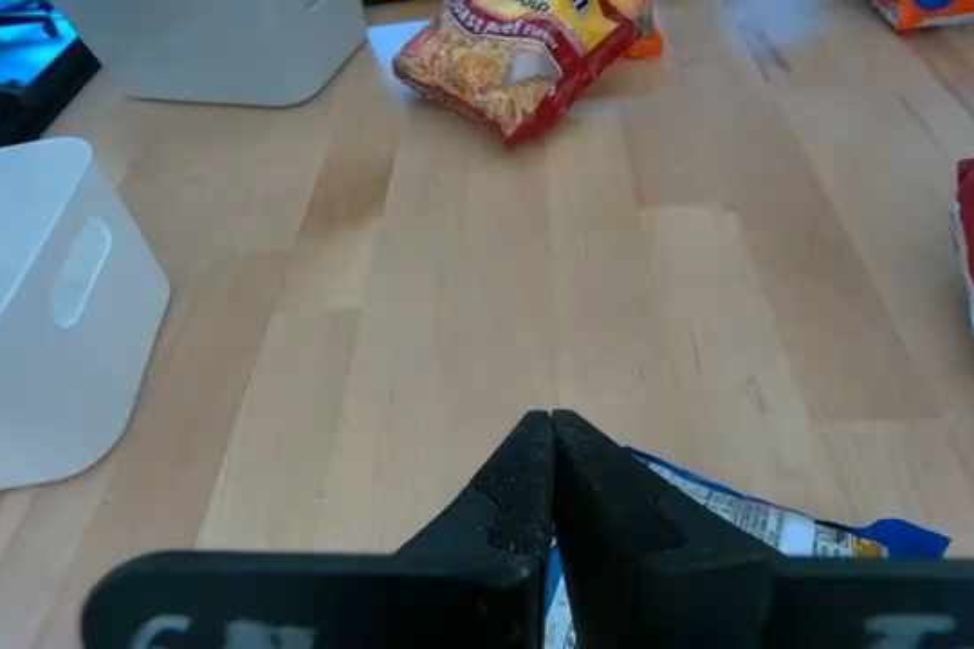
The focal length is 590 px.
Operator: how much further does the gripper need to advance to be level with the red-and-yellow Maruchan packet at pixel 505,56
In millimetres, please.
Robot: 282
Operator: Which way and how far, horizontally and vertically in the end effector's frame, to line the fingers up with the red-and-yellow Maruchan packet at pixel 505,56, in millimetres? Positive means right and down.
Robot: [-3, -90]
